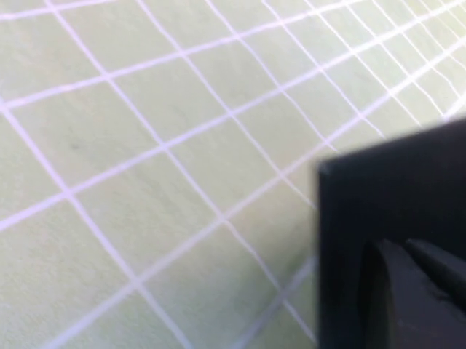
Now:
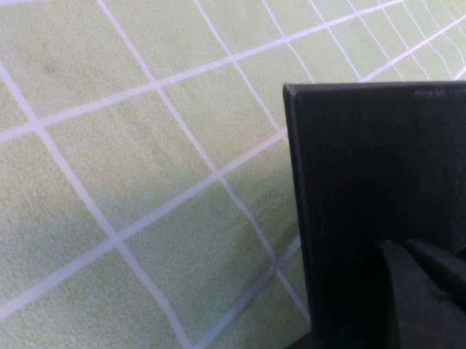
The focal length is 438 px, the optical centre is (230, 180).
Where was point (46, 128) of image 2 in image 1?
[75, 195]
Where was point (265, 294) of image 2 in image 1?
[272, 321]
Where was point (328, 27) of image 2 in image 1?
[323, 70]
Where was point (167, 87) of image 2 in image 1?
[174, 147]
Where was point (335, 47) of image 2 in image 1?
[331, 88]
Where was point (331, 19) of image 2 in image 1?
[326, 62]
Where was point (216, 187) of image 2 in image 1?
[222, 230]
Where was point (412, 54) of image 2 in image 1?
[415, 82]
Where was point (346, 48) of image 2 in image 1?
[342, 86]
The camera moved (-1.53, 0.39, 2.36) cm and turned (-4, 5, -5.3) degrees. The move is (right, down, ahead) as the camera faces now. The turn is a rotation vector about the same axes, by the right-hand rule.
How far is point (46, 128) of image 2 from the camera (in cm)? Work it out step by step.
In image 1: (75, 195)
Lens distortion: small
With the camera's turn undone = (75, 195) rotated by (4, -5, 5.3) degrees = (31, 148)
Shift in y = 148 - 128 = 20 px
Pixels from centre = 148 - 180 = -32 px
Depth = (focal length * move down - pixels from centre * move ahead) / shift = (438 * 0.39 - (-32) * 2.36) / 20 = (170.82 - (-75.52)) / 20 = 246.34 / 20 = 12.3 cm
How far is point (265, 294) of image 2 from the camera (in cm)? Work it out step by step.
In image 1: (272, 321)
Lens distortion: small
With the camera's turn undone = (272, 321) rotated by (4, -5, 5.3) degrees = (222, 289)
Shift in x = 222 - 265 = -43 px
Pixels from centre = 222 - 230 = -8 px
Depth = (focal length * move right - pixels from centre * move ahead) / shift = (438 * (-1.53) - (-8) * 2.36) / (-43) = (-670.14 - (-18.88)) / (-43) = -651.26 / (-43) = 15.1 cm
